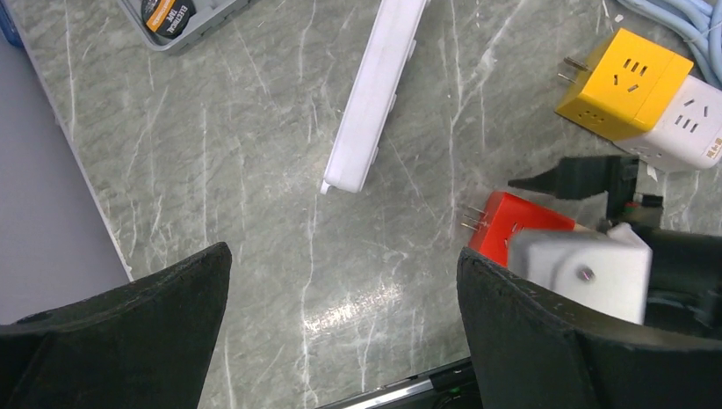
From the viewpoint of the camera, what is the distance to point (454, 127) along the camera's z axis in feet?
1.15

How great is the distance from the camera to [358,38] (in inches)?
13.57

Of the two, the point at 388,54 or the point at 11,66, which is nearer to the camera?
the point at 388,54

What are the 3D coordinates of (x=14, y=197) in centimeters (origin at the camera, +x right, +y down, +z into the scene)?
(-29.4, -0.6, 31.7)

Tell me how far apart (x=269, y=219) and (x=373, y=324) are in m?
0.14

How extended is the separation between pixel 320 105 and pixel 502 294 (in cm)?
28.6

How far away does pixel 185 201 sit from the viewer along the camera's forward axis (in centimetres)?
36.3

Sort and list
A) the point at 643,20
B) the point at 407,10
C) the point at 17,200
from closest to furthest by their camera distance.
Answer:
the point at 407,10 → the point at 17,200 → the point at 643,20

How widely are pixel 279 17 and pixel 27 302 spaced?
0.32m

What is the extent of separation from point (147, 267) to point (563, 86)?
43.1 centimetres

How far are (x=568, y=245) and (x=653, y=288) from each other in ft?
0.27

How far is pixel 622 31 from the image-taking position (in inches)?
11.17

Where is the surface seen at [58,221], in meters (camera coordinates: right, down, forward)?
(-0.282, 0.016, 0.348)

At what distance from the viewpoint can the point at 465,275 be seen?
0.14 meters

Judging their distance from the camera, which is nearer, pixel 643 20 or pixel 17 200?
pixel 17 200

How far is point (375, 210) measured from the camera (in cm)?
36.0

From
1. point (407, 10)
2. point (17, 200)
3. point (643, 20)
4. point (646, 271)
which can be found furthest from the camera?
point (643, 20)

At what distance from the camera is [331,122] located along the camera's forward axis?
352mm

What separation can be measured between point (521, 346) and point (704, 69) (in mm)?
385

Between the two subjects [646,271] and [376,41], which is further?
[376,41]

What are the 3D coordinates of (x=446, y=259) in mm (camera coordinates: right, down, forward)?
(82, 53, 364)

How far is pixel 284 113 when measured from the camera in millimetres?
353

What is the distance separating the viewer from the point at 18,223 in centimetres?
31.1
